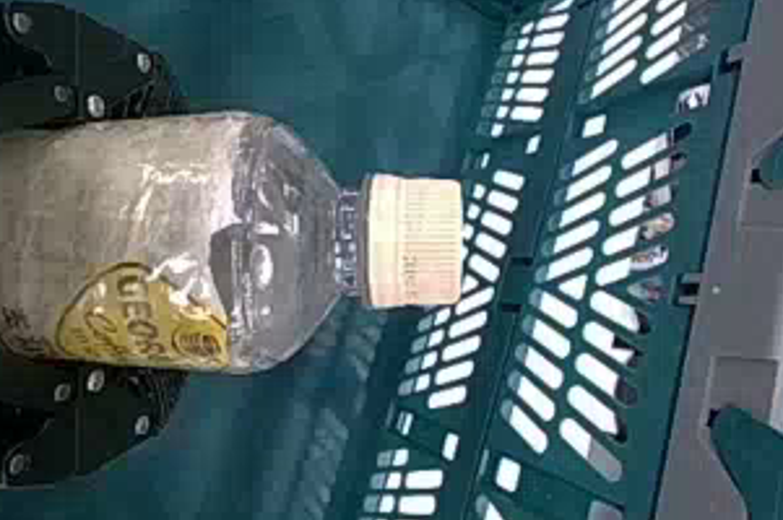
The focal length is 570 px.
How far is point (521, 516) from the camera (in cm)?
22.8
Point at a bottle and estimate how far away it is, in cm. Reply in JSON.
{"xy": [154, 243], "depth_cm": 12.5}
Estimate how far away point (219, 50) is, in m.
0.331
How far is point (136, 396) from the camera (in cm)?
15.4
